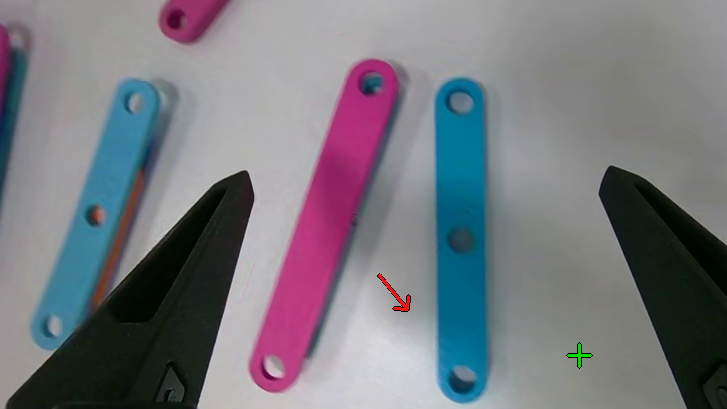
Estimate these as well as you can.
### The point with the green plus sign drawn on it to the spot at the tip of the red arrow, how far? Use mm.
63 millimetres.

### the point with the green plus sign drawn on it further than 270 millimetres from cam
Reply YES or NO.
NO.

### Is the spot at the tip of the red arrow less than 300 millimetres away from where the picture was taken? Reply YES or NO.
YES.

